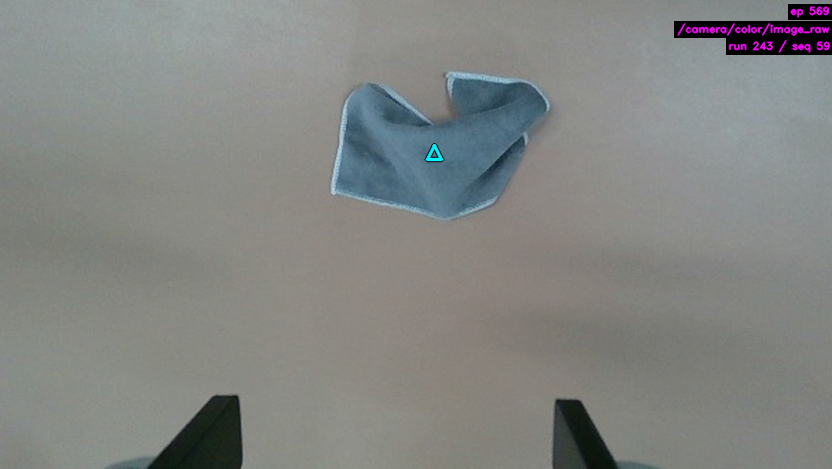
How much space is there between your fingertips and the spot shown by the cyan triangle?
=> approx. 383 mm
